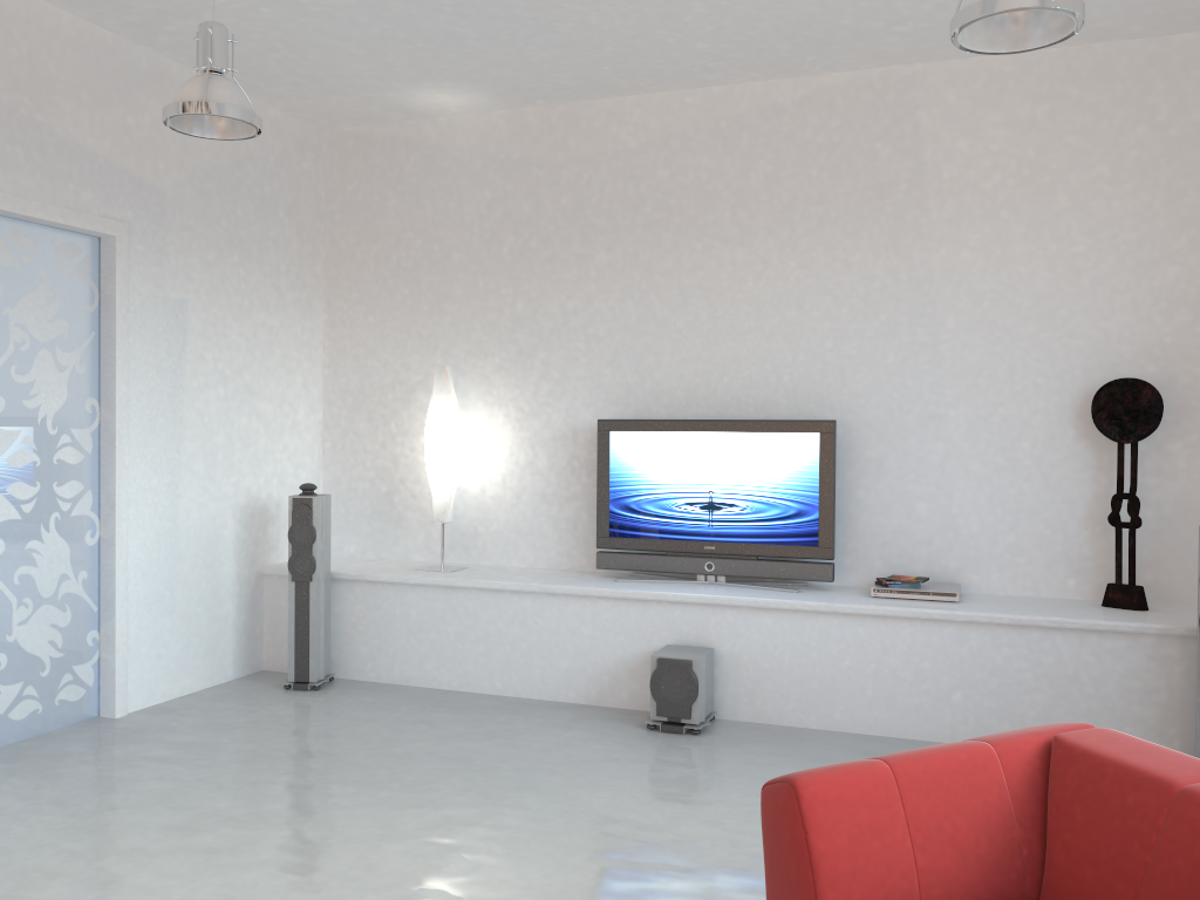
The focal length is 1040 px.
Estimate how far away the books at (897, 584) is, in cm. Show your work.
Endpoints: (875, 582), (920, 586)
True span ≈ 23.8 cm
Span in the image = √((920 - 875)² + (586 - 582)²) = 45 px
Depth = focal length × true span / span in the image = 1040 × 23.8 / 45 = 550.0 cm
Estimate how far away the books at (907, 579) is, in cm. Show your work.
Endpoints: (885, 578), (928, 581)
True span ≈ 22.4 cm
Span in the image = √((928 - 885)² + (581 - 578)²) = 43 px
Depth = focal length × true span / span in the image = 1040 × 22.4 / 43 = 541.8 cm
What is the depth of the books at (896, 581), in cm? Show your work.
Endpoints: (875, 581), (923, 580)
True span ≈ 25.2 cm
Span in the image = √((923 - 875)² + (581 - 580)²) = 48 px
Depth = focal length × true span / span in the image = 1040 × 25.2 / 48 = 546.0 cm
